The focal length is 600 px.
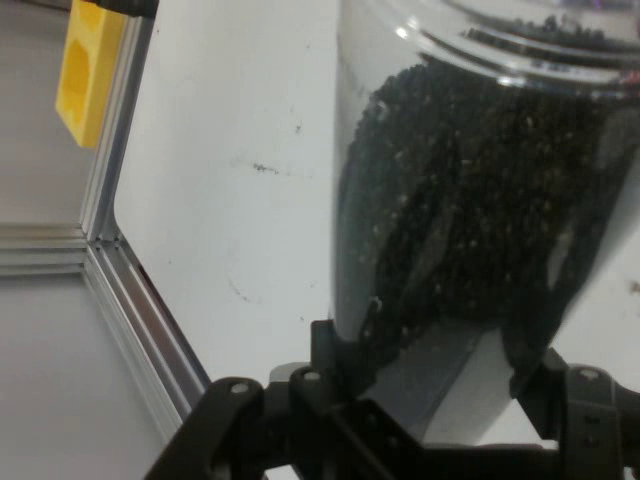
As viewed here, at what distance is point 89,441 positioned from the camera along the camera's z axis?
68.1 cm

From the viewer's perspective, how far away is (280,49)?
0.49m

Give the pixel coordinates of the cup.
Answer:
(480, 201)

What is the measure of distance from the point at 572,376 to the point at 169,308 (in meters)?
0.56

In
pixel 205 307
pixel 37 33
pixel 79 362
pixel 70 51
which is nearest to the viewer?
pixel 205 307

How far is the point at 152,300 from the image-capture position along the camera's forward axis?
870 mm

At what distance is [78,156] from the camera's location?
1.16 metres

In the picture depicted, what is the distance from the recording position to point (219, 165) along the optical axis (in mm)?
567

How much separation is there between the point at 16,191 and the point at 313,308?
759mm

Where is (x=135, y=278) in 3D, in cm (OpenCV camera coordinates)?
(-27.3, 5.8, 89.6)

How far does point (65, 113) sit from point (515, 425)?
80.7 centimetres

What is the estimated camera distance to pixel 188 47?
0.60m

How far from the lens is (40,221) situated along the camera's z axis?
90.5 cm

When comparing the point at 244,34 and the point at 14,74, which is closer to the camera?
the point at 244,34

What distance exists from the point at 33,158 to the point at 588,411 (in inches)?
45.53

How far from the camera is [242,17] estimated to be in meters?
0.53

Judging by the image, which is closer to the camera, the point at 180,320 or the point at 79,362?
the point at 180,320

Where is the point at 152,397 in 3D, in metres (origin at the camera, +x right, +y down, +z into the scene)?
(-0.202, 0.191, 0.735)
